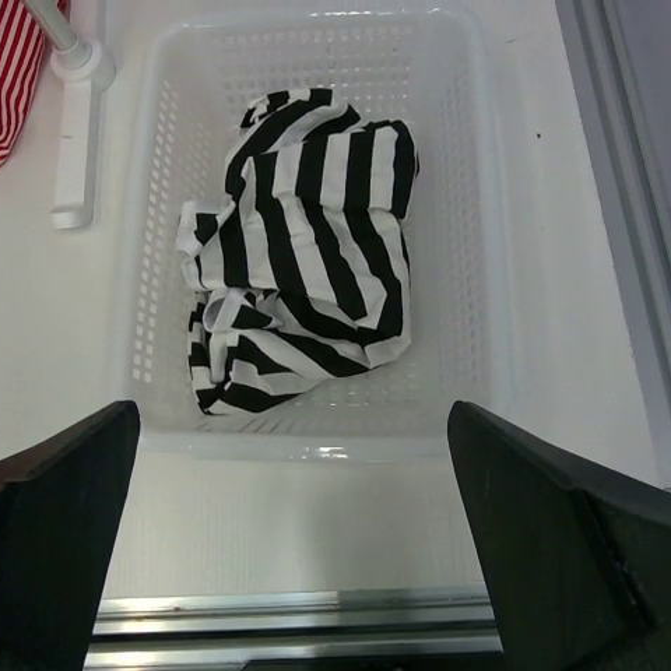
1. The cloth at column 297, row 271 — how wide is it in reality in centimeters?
Around 17.5 centimeters.
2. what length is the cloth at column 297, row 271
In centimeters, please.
Around 26.6 centimeters.
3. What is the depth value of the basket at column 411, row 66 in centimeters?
Around 45.6 centimeters.
